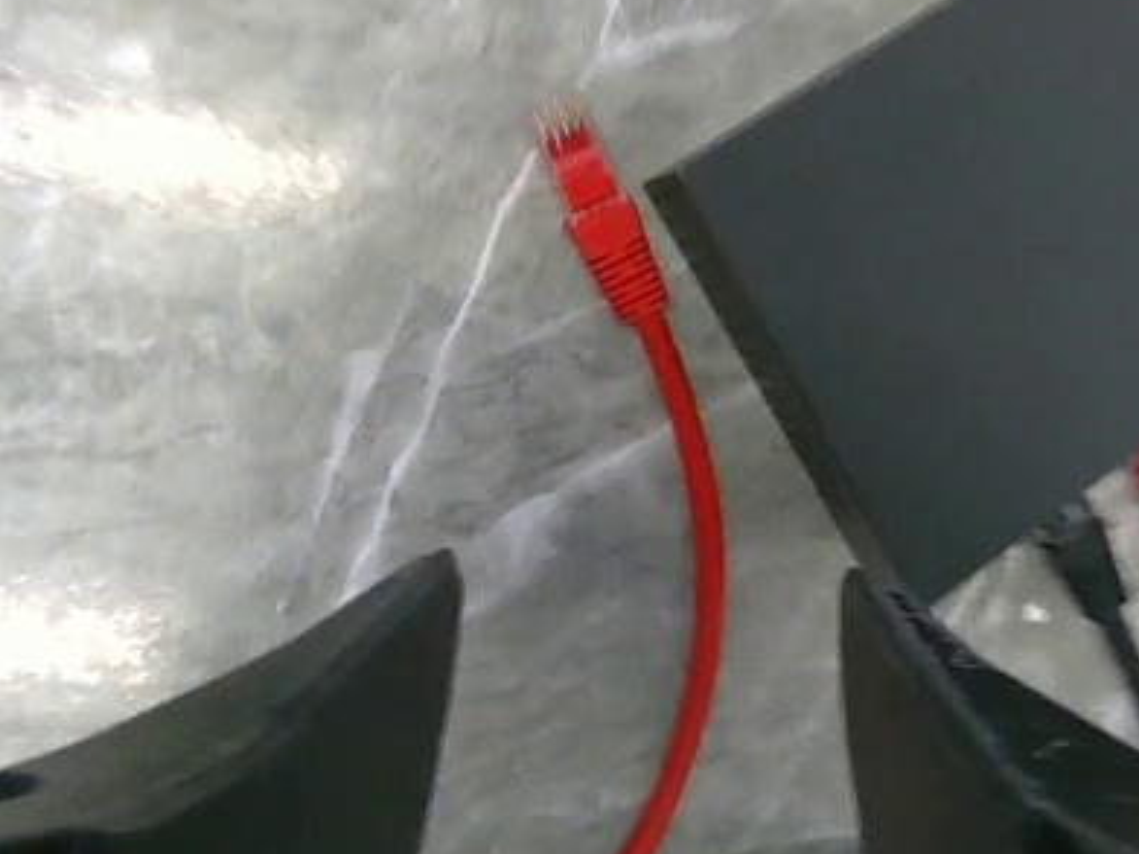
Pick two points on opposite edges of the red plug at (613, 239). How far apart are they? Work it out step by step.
Actual span ≈ 4.4 cm
Edges: (542, 111), (656, 315)
Apparent span = √((656 − 542)² + (315 − 111)²) = 234 px
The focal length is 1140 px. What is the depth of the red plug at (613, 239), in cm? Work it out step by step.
Distance = focal length × actual span / apparent span = 1140 × 4.4 / 234 = 21.4 cm
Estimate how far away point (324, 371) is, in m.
0.212
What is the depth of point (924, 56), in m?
0.213
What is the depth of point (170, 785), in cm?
7.6
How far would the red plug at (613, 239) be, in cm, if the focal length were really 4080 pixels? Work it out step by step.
Distance = focal length × actual span / apparent span = 4080 × 4.4 / 234 = 76.7 cm
